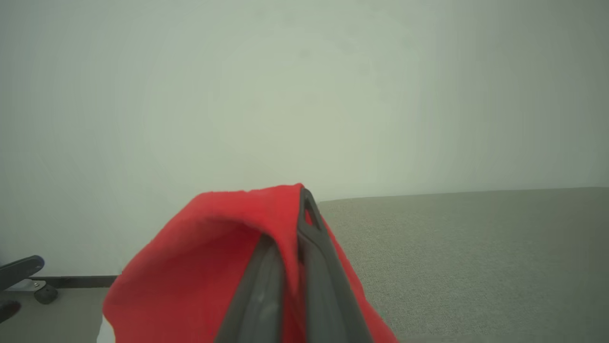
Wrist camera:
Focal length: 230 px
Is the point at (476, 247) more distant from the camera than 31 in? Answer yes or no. no
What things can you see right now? I can see a red cloth, dark gripper fingers, a pale wall, a grey speckled surface and some dark object at the left edge.
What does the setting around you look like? There is a plain pale wall with a grey, speckled surface in front of it.
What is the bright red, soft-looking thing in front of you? It is a piece of red cloth, draped around the gripper's fingers.
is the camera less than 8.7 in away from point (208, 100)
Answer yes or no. no
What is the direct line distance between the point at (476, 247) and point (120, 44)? Estimated: 32.1 in.
